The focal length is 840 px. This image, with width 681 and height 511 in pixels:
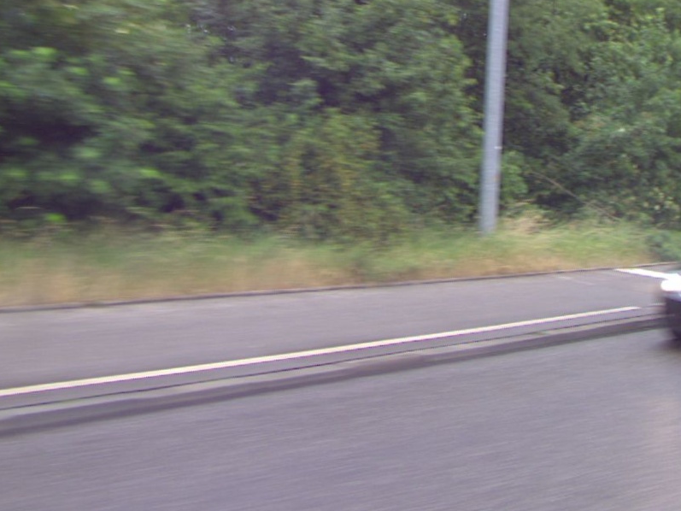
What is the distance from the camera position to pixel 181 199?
1197 cm

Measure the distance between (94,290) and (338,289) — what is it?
10.8ft

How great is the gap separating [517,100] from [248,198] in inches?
410

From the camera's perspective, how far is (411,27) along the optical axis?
56.6ft

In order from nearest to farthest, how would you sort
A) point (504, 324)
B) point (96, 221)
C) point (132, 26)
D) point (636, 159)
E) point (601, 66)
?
1. point (504, 324)
2. point (96, 221)
3. point (132, 26)
4. point (636, 159)
5. point (601, 66)

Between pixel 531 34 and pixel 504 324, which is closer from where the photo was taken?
pixel 504 324

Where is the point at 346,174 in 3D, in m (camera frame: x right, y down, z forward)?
(0.08, -1.29, 13.97)

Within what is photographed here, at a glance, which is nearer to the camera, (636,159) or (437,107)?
(437,107)

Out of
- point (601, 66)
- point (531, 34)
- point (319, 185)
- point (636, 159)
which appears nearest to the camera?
point (319, 185)

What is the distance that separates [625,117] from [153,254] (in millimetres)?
17352

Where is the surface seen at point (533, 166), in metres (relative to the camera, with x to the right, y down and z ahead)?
(5.11, -2.32, 23.01)

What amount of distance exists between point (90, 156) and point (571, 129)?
16.8 metres

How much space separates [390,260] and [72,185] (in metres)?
4.59

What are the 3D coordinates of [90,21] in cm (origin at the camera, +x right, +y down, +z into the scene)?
(-328, -296, 1070)

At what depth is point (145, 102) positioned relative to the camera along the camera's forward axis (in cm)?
1201

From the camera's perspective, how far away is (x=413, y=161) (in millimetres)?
15966

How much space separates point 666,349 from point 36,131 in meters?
7.87

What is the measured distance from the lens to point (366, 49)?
48.0ft

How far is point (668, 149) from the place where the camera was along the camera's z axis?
2305 centimetres

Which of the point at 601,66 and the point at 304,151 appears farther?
the point at 601,66

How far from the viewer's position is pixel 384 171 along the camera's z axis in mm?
14776

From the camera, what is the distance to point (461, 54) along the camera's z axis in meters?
19.4

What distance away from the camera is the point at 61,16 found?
1046cm
